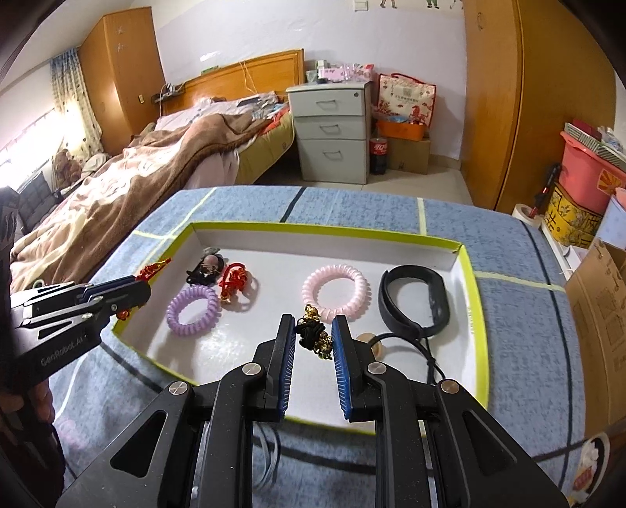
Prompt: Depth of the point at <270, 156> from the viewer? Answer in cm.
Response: Its depth is about 105.1 cm.

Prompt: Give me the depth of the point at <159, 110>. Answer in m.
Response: 1.572 m from the camera.

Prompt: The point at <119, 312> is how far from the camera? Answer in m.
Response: Looks like 0.127 m.

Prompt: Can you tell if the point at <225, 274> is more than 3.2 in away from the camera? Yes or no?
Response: Yes

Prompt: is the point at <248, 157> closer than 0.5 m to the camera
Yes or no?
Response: No

